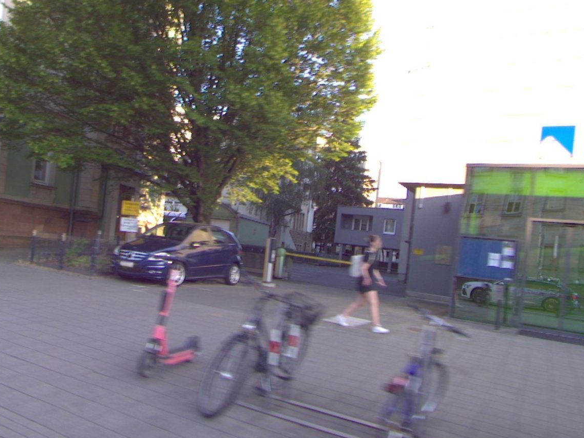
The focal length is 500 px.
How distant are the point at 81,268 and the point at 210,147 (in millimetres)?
5552

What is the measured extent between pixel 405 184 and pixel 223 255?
8.64m

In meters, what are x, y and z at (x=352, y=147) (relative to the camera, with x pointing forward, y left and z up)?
(19.07, -2.15, 2.49)

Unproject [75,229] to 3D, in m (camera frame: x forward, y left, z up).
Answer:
(21.51, 9.70, -0.46)

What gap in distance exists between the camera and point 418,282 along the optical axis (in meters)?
18.5

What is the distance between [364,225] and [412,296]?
40.3 meters

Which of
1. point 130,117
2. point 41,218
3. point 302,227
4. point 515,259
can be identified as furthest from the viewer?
point 302,227

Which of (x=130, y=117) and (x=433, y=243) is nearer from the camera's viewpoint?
(x=130, y=117)

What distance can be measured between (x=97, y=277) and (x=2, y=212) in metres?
8.14

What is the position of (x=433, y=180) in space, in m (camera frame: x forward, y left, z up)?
(18.34, -4.82, 1.24)

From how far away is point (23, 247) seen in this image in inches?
729

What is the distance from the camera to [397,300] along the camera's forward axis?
1728 centimetres

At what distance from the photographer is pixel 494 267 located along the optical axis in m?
12.9

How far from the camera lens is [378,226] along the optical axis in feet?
174

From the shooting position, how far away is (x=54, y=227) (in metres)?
20.6

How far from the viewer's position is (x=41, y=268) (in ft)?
41.6

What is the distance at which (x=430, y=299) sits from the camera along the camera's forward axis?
18.3 metres

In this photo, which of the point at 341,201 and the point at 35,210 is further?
the point at 341,201

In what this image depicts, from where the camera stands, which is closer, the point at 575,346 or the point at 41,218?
the point at 575,346

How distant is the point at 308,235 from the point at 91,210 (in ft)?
146

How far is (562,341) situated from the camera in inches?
448

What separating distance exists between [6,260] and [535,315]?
15207 millimetres

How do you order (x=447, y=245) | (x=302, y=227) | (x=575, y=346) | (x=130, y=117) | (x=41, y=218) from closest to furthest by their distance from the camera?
(x=575, y=346), (x=130, y=117), (x=447, y=245), (x=41, y=218), (x=302, y=227)
